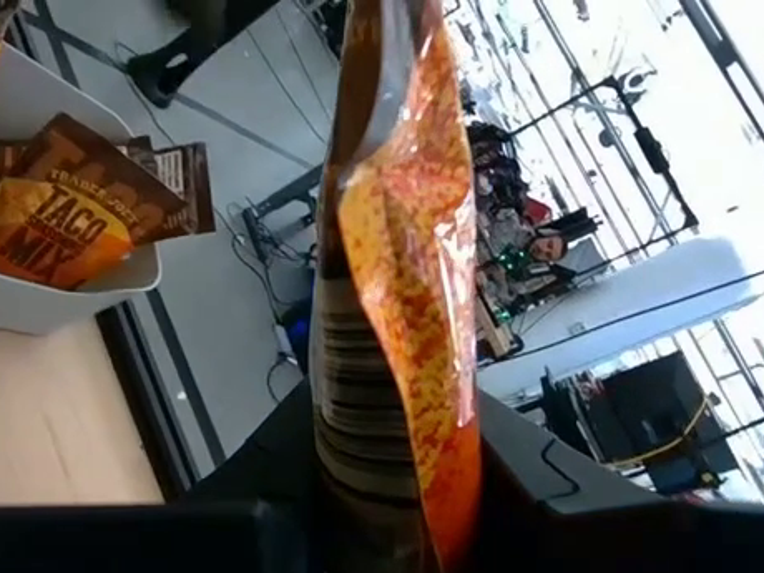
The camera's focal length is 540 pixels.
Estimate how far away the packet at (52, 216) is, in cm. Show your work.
Real size ≈ 6.9 cm
Edge pixels: (4, 178), (113, 264)
Size in the image = √((113 − 4)² + (264 − 178)²) = 139 px
Distance = focal length × real size ÷ size in the image = 540 × 6.9 ÷ 139 = 26.8 cm
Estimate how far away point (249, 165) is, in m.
2.98
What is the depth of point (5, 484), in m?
0.27
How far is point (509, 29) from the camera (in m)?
3.66
